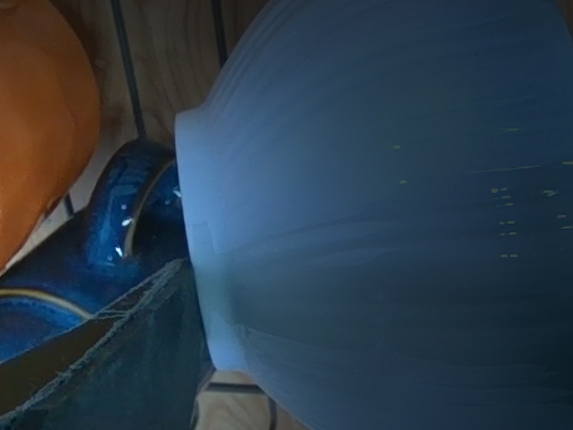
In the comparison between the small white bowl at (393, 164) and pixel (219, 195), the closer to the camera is the small white bowl at (393, 164).
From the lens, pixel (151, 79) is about 0.27 m away.
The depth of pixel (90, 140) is 0.25 m.
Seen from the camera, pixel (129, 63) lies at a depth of 0.27 m.
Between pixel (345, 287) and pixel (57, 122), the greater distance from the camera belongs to pixel (57, 122).
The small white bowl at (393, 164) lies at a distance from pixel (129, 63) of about 0.16 m.
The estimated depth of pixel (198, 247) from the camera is 0.15 m.
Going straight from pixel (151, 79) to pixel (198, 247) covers 0.14 m.
